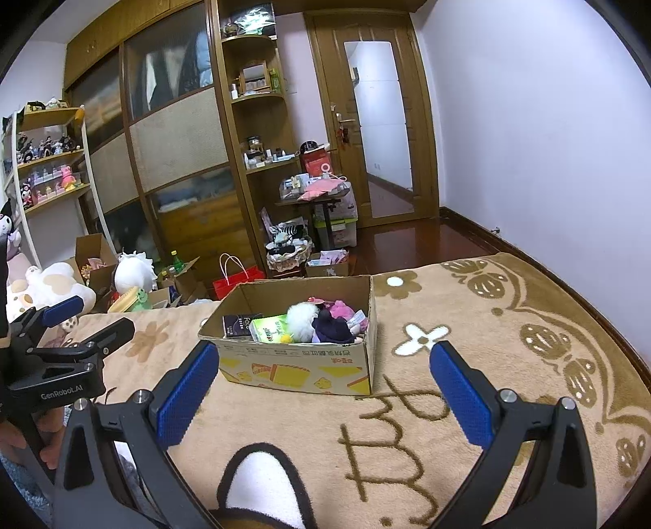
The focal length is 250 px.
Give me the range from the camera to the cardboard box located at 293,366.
30.3 centimeters, roughly.
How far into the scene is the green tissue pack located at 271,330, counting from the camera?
Its depth is about 32.8 centimeters.
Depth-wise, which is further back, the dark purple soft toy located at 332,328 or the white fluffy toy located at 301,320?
The more distant is the white fluffy toy.
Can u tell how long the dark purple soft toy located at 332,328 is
Approximately 5.1 centimeters.
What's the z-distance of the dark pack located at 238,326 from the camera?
It's about 34.9 centimeters away.
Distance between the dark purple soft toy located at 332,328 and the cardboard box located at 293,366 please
approx 8.5 centimeters
